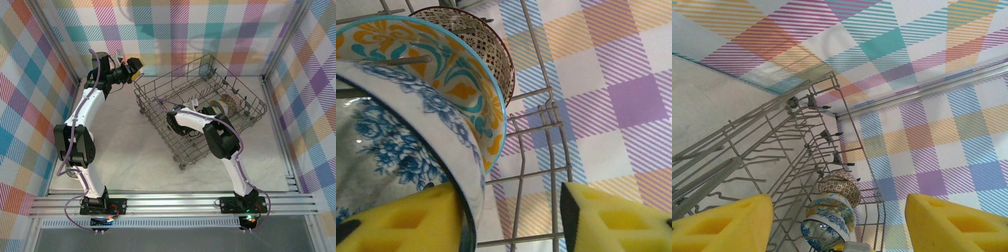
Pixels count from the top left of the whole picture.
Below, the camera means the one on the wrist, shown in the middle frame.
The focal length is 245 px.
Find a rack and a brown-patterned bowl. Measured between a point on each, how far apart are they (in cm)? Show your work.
Rack: pixel (553, 140), depth ≈ 51.1 cm
Brown-patterned bowl: pixel (484, 38), depth ≈ 20.1 cm
Offset in the image plane ≈ 17.1 cm
Depth offset = 51.1 - 20.1 = 31.0 cm
Total distance = √(offset in the image plane² + depth offset²) = √(17.1² + 31.0²) = 35.4 cm
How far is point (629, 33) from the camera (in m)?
0.488
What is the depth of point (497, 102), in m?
0.142
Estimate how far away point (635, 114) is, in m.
0.471
